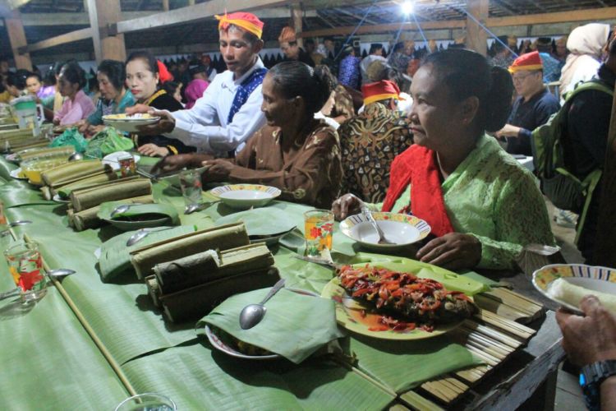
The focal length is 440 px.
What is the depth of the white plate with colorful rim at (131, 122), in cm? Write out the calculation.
Edge pixels: (102, 120), (159, 119)
Physical size across the line of sight ≈ 36.5 cm
Size in the image = √((159 - 102)² + (120 - 119)²) = 57 px
Depth = focal length × physical size / size in the image = 440 × 36.5 / 57 = 281.8 cm
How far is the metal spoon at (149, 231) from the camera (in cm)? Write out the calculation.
Edge pixels: (127, 246), (171, 226)
Physical size across the line of sight ≈ 17.1 cm
Size in the image = √((171 - 127)² + (246 - 226)²) = 48 px
Depth = focal length × physical size / size in the image = 440 × 17.1 / 48 = 156.8 cm
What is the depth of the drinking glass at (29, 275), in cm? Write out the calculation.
Edge pixels: (19, 243), (36, 301)
Physical size across the line of sight ≈ 18.7 cm
Size in the image = √((36 - 19)² + (301 - 243)²) = 60 px
Depth = focal length × physical size / size in the image = 440 × 18.7 / 60 = 137.1 cm
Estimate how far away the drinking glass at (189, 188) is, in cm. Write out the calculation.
Edge pixels: (190, 169), (194, 205)
Physical size across the line of sight ≈ 18.2 cm
Size in the image = √((194 - 190)² + (205 - 169)²) = 36 px
Depth = focal length × physical size / size in the image = 440 × 18.2 / 36 = 222.4 cm
